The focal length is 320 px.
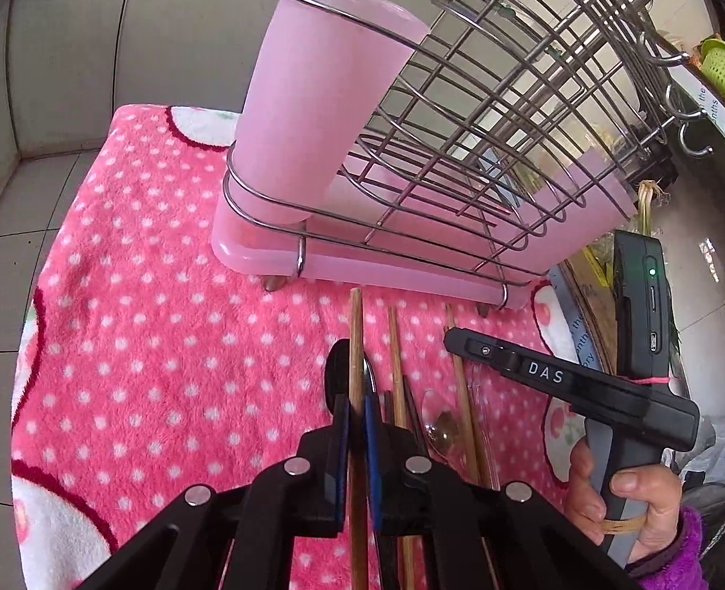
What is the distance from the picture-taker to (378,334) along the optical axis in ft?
0.72

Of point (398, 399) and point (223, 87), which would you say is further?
point (223, 87)

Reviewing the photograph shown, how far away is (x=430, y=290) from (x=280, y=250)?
0.11m

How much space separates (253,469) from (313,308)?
10.5 cm

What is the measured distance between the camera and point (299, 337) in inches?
7.48

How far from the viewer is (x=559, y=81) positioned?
1.241 feet

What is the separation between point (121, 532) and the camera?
8.9 centimetres

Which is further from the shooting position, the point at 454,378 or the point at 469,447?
the point at 454,378

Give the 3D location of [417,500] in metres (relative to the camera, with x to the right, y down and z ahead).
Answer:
(0.013, 0.049, 0.065)

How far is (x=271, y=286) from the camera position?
19.8 cm

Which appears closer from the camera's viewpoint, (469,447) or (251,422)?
(251,422)

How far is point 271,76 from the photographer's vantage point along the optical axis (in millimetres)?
101

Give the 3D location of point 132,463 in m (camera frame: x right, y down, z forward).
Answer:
(-0.112, 0.079, 0.110)

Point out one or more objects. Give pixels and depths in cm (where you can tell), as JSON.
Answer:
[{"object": "wire dish rack", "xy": [491, 125]}, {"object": "pale pink drip tray", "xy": [360, 266], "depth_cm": 19.5}, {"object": "tall pink plastic cup", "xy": [319, 99], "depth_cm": 10.8}, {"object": "pink fleece blanket", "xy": [151, 334], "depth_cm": 14.7}]

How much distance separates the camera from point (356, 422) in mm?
106

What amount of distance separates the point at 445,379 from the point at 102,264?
0.25 metres

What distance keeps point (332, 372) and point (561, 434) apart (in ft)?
0.85

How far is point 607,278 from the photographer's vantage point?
0.47m
